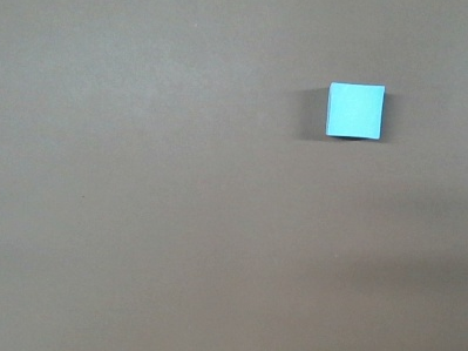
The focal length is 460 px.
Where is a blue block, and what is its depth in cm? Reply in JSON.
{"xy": [355, 103], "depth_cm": 52.5}
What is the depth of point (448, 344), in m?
0.637
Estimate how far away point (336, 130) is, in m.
0.533
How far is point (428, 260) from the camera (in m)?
0.616
